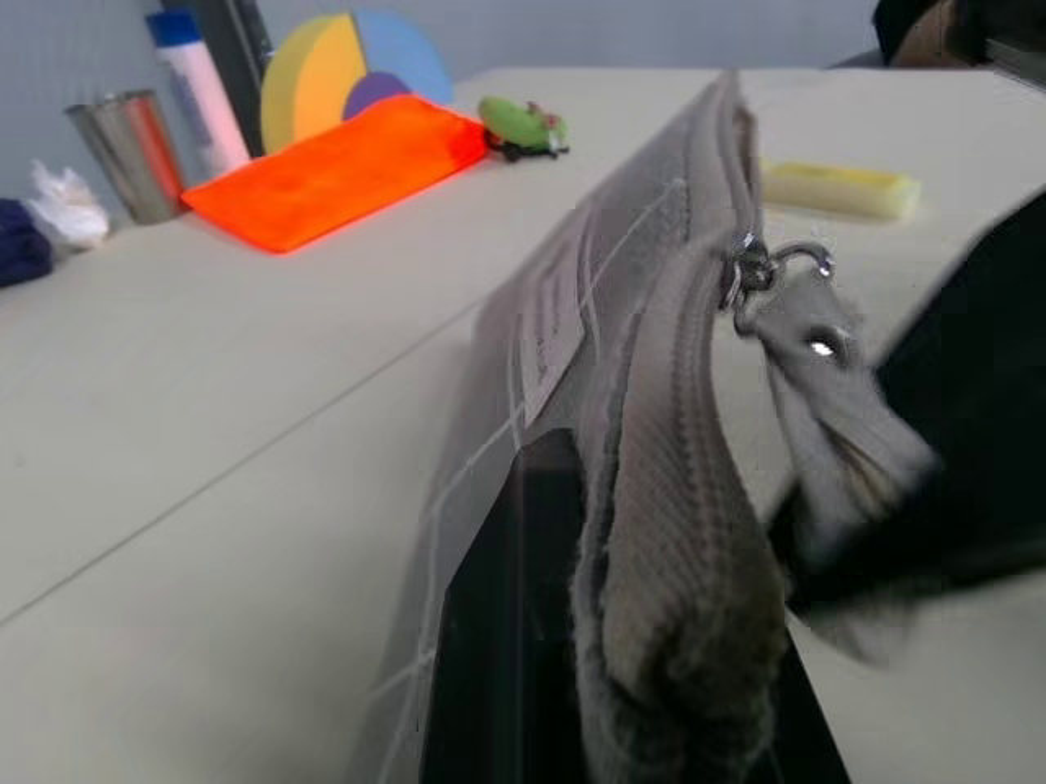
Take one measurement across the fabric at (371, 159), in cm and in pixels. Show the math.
Physical size ≈ 19.7 cm
Edge pixels: (224, 228), (463, 117)
Apparent size = √((463 - 224)² + (228 - 117)²) = 264 px
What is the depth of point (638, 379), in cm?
6.9
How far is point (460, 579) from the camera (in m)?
0.066
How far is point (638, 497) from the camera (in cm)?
6.1
